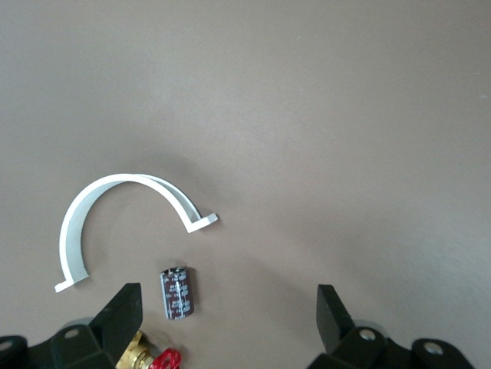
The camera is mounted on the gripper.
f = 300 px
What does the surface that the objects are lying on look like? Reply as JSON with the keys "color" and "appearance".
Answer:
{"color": "greyish beige", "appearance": "plain and smooth"}
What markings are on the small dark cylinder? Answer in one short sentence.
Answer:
It has light-coloured printed markings on its dark body.
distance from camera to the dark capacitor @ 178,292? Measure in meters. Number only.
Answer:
0.301
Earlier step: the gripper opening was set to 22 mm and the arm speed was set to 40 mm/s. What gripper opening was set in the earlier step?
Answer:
22 mm
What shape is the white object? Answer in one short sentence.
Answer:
It is a curved arch with a small flat tab at each end.
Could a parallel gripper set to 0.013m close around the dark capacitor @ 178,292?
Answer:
No.
